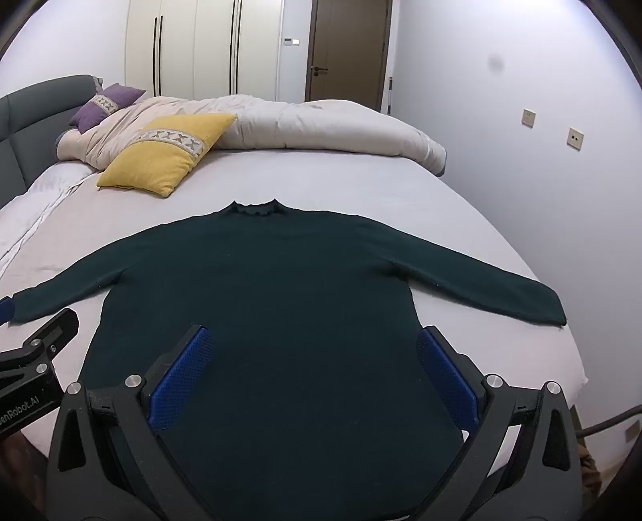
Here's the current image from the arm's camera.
How far does the camera sit from the spot at pixel (157, 273)? Reply in plain English.
About 35.8 centimetres from the camera.

What is the depth value of the bed seen at (401, 188)? Reply in plain English.
The depth is 71.0 centimetres.

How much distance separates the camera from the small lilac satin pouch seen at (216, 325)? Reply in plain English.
I can't spot any small lilac satin pouch.

